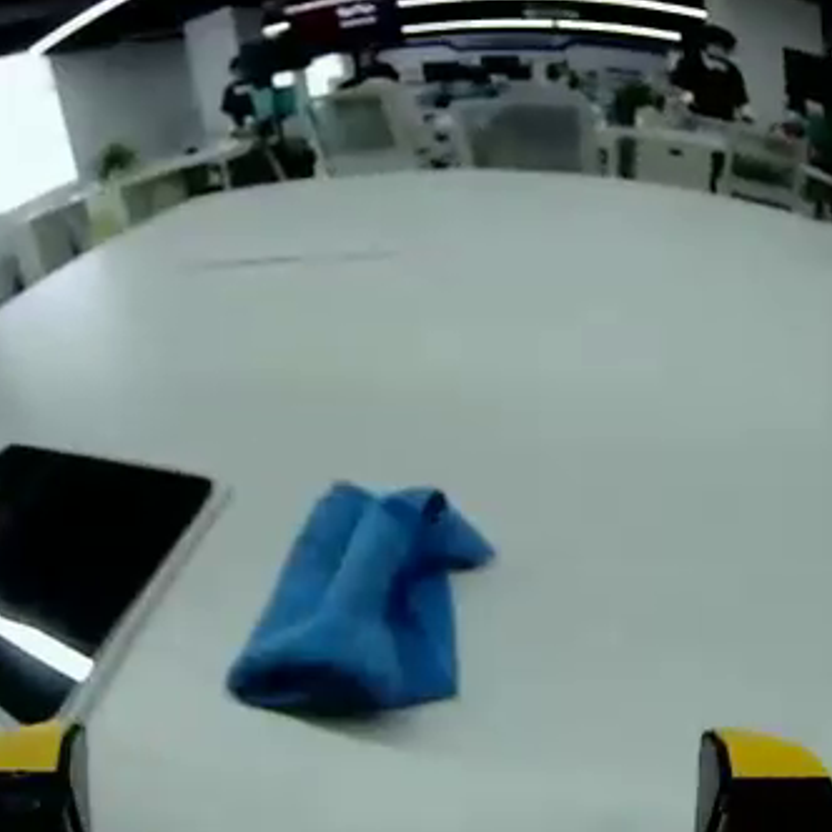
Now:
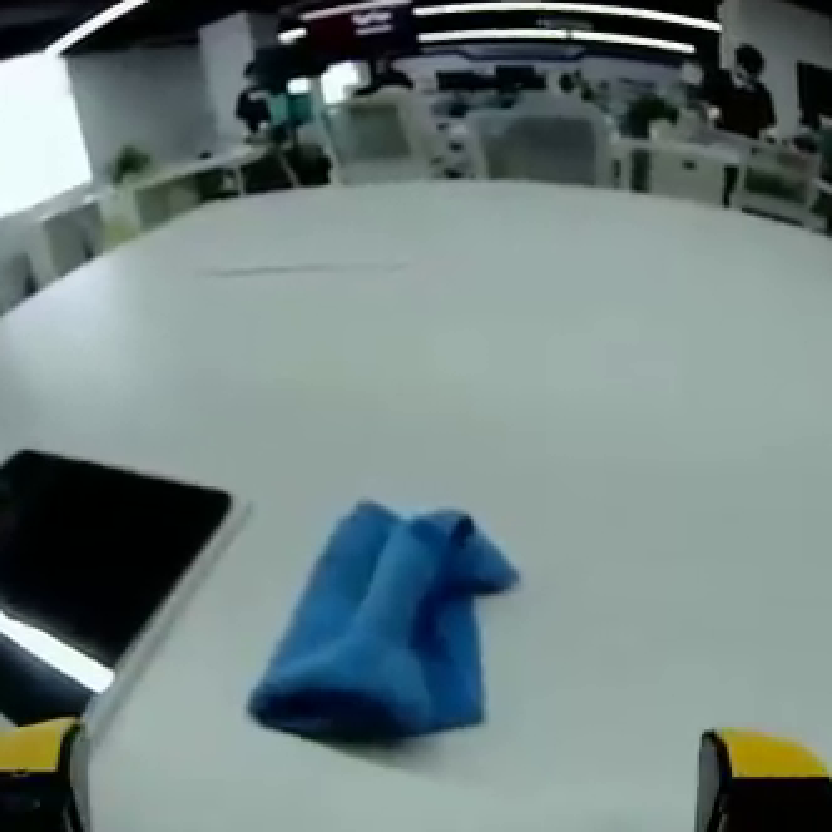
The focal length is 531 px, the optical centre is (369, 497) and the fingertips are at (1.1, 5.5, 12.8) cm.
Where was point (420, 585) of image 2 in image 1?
[394, 560]
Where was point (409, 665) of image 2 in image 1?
[382, 638]
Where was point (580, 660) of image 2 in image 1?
[556, 636]
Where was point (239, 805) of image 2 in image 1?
[220, 783]
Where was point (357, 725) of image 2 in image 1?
[333, 700]
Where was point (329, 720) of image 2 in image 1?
[306, 695]
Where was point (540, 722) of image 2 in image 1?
[517, 700]
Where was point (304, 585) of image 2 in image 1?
[283, 564]
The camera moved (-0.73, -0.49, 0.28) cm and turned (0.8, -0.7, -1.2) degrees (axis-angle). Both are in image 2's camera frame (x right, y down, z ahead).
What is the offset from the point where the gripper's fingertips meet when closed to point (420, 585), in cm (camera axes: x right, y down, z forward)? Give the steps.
In image 1: (394, 560)
Lens distortion: small
Without the rotation = (394, 560) rotated by (-0.8, 0.7, 1.2) degrees = (399, 568)
Parallax in x = 399 - 420 = -21 px
Pixels from centre = 399 - 369 = 30 px
Depth = (focal length × move right - pixels from centre × move ahead) / parallax = (531 × (-0.73) - 30 × 0.28) / (-21) = (-387.63 - 8.4) / (-21) = -396.03 / (-21) = 18.9 cm
Right of the camera = (x - centre x) × depth / focal length = (420 - 369) × 18.9 / 531 = 1.8 cm
Down from the camera = (y - centre y) × depth / focal length = (585 - 497) × 18.9 / 531 = 3.1 cm
From the fingertips = (right, down, depth) - fingertips = (1.8, 3.1, 18.9) - (1.1, 5.5, 12.8) = (0.7, -2.4, 6.1) cm
Would closing now pinch that exact spot? no
